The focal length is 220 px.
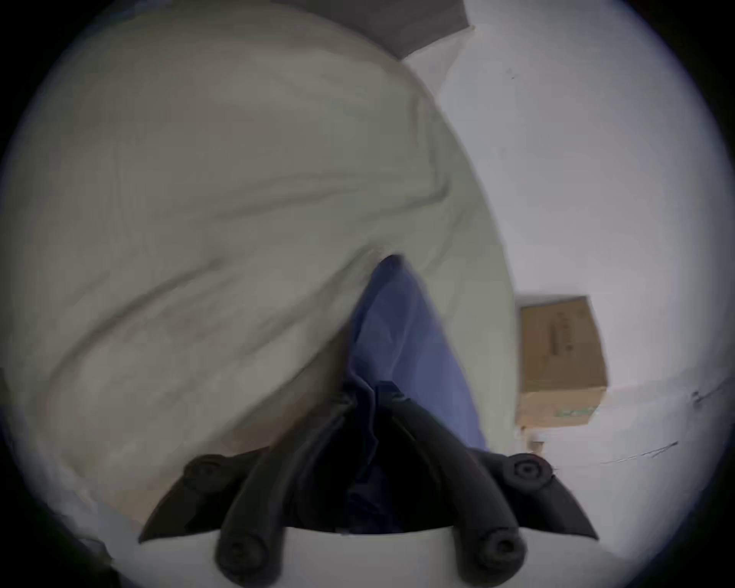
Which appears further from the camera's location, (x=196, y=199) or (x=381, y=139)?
(x=381, y=139)

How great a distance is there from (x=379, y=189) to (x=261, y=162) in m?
0.112

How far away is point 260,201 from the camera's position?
0.093 metres

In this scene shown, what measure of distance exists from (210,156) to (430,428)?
0.488 feet

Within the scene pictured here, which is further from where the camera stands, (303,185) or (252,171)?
(303,185)

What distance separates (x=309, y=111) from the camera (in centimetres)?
12.5

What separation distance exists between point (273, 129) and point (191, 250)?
93mm

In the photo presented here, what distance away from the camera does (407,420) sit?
0.230 feet

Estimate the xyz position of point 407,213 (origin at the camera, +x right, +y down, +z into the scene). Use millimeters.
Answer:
(41, -86, 215)

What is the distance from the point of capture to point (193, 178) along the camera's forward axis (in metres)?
0.066

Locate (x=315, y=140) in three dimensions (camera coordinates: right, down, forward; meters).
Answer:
(-0.037, -0.110, 0.127)

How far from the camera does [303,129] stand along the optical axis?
119 mm

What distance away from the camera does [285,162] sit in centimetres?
10.7

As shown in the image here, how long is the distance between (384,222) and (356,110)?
136 millimetres

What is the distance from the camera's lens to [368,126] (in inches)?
7.38

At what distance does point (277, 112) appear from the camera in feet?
0.337

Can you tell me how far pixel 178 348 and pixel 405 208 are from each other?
22.0 cm

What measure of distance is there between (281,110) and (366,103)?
0.494ft

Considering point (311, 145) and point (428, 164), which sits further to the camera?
point (428, 164)

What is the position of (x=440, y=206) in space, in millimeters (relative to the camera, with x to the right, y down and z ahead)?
(110, -136, 304)

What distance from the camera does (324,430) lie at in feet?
0.218

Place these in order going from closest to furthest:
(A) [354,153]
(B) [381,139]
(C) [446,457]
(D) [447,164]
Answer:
(C) [446,457], (A) [354,153], (B) [381,139], (D) [447,164]

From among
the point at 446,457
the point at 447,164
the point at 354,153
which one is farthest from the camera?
the point at 447,164
